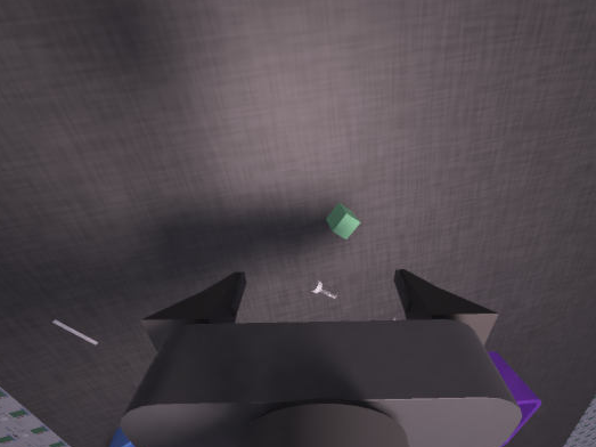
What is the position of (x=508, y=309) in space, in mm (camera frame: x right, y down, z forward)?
(322, 131, 390)

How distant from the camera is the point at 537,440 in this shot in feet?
2.08

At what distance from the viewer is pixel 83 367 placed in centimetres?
32.5

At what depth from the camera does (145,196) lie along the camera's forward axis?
0.25 metres

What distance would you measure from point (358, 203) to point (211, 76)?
0.545ft

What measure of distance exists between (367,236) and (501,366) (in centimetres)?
34.3

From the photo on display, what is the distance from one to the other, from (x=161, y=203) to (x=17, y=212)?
0.11 metres

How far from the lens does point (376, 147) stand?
25.9 cm

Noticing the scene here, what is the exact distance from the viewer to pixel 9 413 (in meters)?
1.38

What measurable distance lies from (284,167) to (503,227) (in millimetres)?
277

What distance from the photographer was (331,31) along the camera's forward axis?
0.710 ft

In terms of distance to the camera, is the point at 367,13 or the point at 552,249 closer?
the point at 367,13

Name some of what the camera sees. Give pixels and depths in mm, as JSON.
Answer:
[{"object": "bolt", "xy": [318, 286], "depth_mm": 304}, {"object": "block", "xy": [342, 221], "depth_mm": 256}]

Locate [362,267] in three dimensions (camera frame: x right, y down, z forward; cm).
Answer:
(7.8, 5.2, 31.7)

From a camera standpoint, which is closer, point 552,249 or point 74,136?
point 74,136

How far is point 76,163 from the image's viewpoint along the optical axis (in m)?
0.24

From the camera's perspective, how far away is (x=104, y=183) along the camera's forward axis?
0.24 meters
